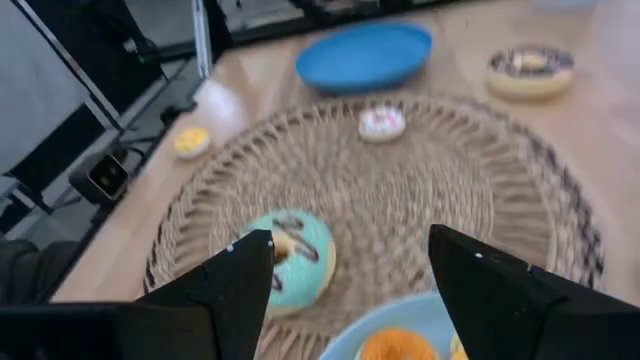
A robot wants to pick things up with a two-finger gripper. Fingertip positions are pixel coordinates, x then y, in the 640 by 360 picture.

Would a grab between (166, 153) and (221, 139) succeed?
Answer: Yes

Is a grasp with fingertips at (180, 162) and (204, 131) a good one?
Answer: Yes

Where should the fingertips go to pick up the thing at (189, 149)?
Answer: [[169, 157], [218, 133]]

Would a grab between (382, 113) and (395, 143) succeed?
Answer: Yes

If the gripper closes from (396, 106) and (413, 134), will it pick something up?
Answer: No

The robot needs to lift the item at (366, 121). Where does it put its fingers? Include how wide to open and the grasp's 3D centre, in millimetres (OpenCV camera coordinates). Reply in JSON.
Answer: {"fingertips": [[349, 134], [414, 124]], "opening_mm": 68, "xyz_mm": [61, -59, 342]}

